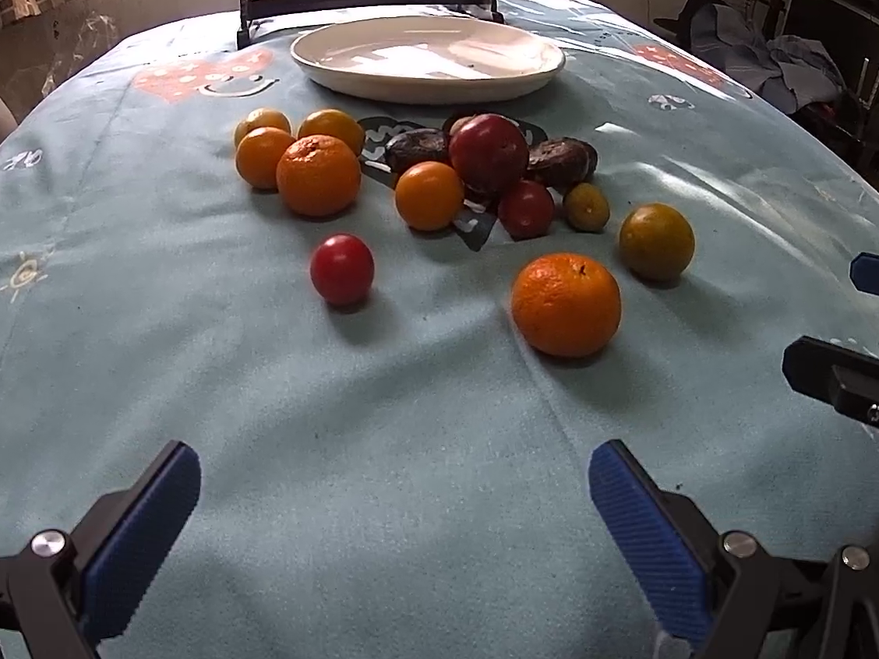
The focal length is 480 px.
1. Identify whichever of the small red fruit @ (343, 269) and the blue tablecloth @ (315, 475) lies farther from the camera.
the small red fruit
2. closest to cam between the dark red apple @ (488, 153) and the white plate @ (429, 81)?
the dark red apple
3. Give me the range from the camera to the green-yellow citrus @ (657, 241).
198 mm
